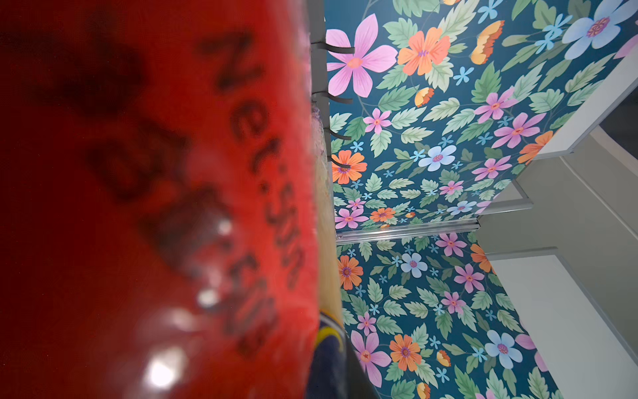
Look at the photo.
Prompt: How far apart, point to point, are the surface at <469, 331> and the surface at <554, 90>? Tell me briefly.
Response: About 61.0cm.

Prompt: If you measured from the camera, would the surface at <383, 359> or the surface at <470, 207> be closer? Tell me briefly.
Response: The surface at <383, 359> is closest.

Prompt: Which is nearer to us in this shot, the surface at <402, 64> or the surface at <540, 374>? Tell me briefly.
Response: The surface at <402, 64>, I think.

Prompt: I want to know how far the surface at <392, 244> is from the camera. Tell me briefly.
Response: 84.6cm from the camera.

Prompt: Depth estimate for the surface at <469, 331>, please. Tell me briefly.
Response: Roughly 66.5cm.

